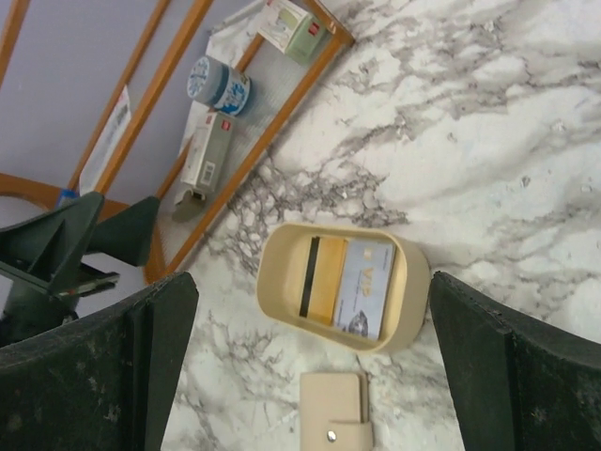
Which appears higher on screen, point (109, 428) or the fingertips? The fingertips are higher in the picture.
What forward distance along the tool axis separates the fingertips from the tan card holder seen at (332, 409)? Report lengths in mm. Roughly 29 millimeters ahead of the tips.
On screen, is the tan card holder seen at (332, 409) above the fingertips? No.
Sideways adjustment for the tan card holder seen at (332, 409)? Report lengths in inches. 0.5 inches to the right, roughly.
